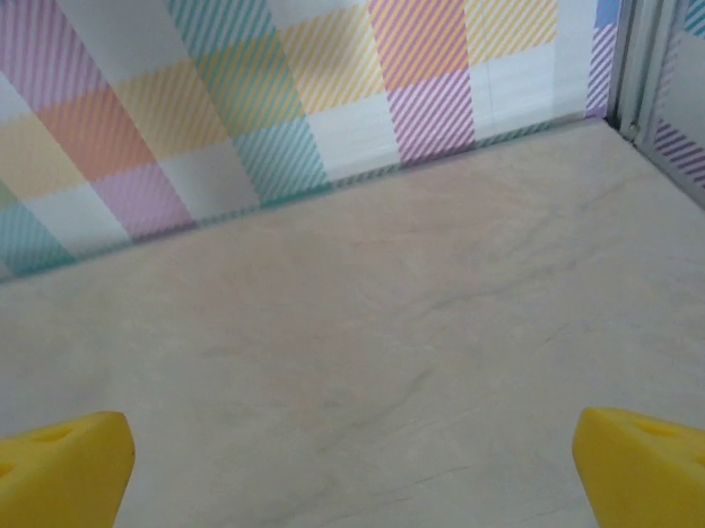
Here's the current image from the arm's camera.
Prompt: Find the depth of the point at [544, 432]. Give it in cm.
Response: 26.4

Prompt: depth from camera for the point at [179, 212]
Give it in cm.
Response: 53.8

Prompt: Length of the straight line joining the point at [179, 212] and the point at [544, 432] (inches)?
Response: 18.0

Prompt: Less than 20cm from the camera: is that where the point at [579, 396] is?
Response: no

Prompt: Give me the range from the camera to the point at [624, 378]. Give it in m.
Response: 0.275

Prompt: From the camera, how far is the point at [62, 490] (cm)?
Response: 7.3

